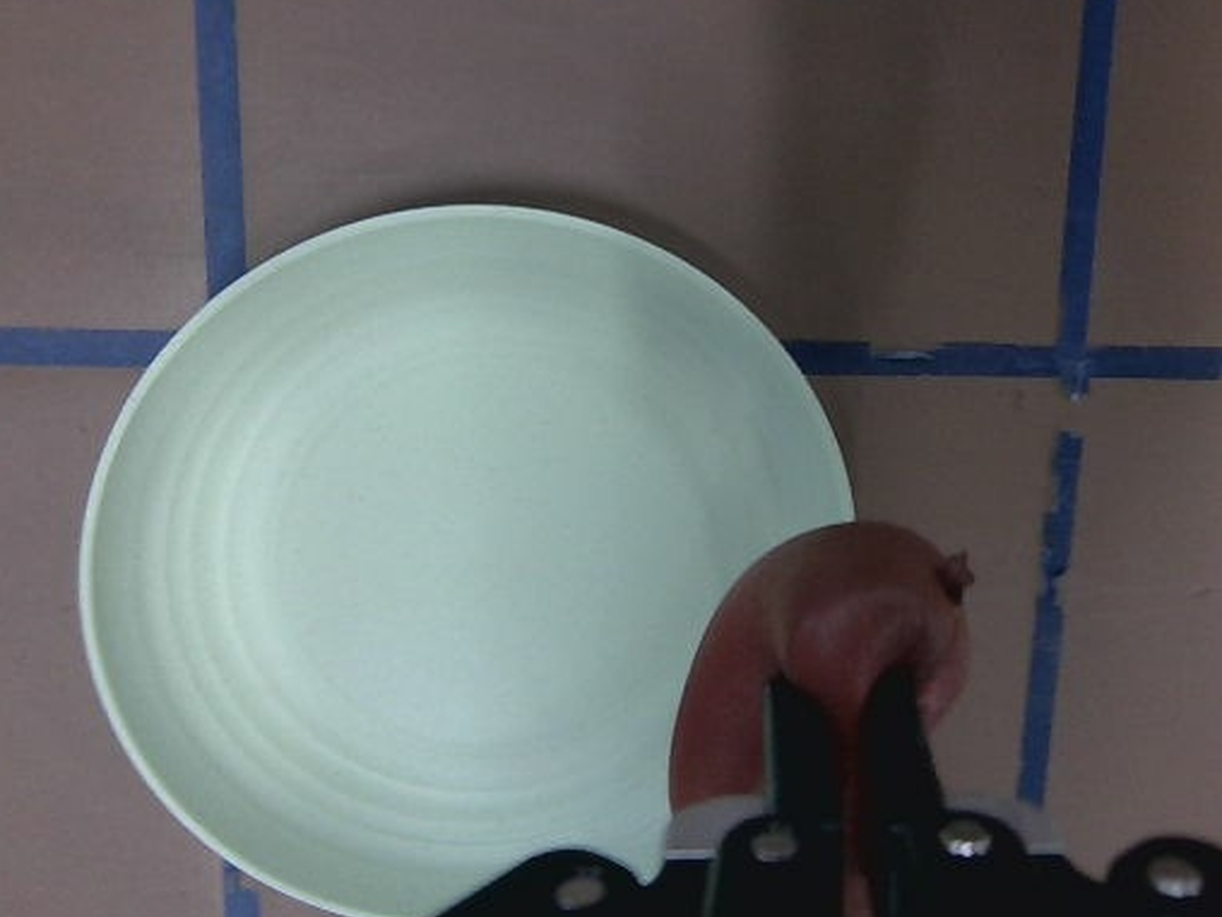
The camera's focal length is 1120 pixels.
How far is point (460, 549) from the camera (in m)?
0.315
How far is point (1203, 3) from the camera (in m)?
0.324
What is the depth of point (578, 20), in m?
0.299
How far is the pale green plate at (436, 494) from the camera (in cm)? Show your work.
Physical size: about 19.8 cm
Opposite edges: (258, 877), (613, 232)
Size in pixels = sqrt((613 - 258)^2 + (877 - 232)^2) = 736 px
Depth = focal length * physical size / size in pixels = 1120 * 19.8 / 736 = 30.1 cm
